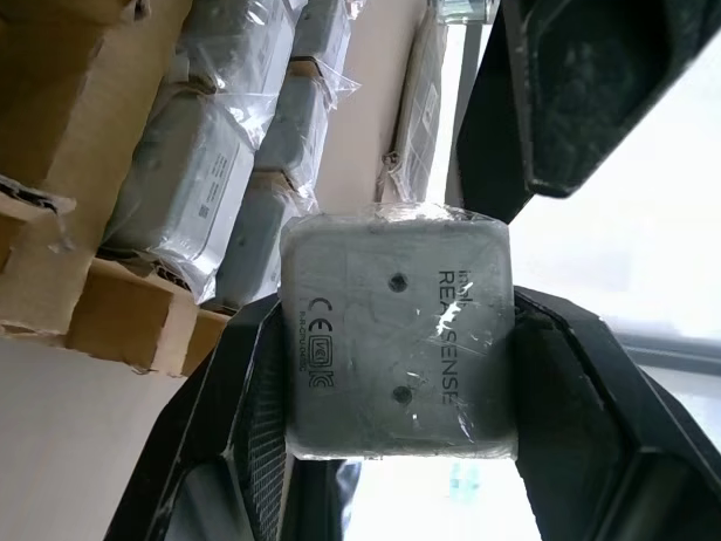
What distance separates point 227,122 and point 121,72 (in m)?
0.04

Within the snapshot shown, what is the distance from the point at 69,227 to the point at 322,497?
0.958ft

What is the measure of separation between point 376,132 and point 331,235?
0.35 m

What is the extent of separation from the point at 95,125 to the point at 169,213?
24mm

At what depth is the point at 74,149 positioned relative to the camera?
0.09 m

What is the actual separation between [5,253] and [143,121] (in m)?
0.05

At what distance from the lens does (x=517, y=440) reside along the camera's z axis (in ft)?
0.27

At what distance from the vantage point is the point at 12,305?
8.1 cm

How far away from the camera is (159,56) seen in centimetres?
11.4

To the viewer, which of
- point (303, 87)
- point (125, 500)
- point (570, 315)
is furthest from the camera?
point (303, 87)

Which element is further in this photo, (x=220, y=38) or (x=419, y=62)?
(x=419, y=62)

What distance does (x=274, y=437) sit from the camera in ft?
0.25

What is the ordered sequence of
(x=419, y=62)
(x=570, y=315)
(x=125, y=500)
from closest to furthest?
(x=125, y=500) → (x=570, y=315) → (x=419, y=62)

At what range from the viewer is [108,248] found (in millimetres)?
106

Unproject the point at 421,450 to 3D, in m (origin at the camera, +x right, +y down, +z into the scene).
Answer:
(0.011, 0.032, 0.082)

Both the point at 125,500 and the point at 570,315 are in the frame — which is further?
the point at 570,315

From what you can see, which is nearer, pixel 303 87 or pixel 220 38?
pixel 220 38

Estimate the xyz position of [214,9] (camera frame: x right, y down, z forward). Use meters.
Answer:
(-0.043, -0.077, 0.135)

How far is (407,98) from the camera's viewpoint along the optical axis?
468 mm

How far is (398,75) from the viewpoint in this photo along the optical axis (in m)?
0.46

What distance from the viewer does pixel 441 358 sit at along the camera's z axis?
83 mm

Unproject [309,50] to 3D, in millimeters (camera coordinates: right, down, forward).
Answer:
(-22, -93, 195)

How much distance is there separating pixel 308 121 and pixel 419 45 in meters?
0.37
